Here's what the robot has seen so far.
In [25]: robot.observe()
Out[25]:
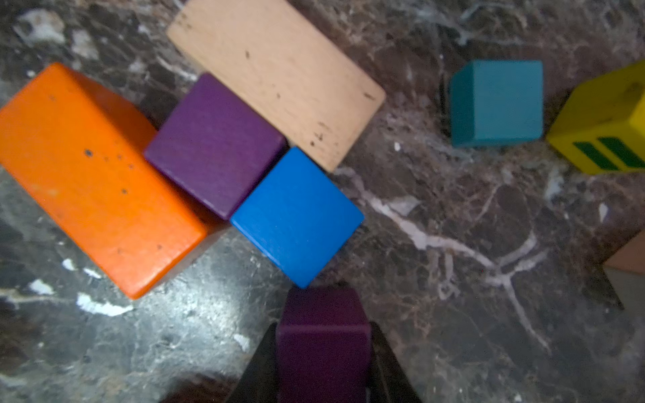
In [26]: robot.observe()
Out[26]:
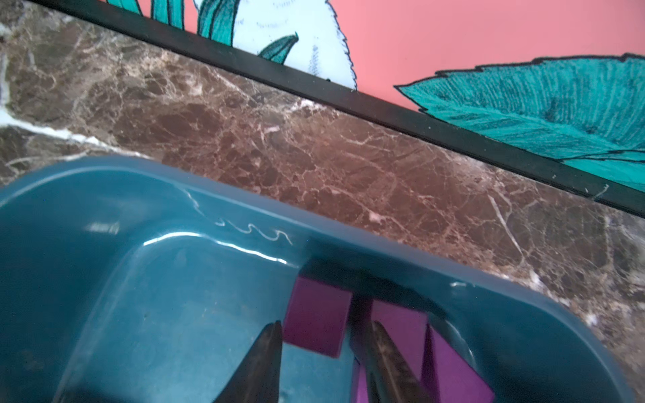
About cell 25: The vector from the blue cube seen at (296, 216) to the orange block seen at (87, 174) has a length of 59mm.
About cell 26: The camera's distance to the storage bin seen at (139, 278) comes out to 129mm.
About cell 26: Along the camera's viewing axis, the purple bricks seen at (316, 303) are 108mm out.
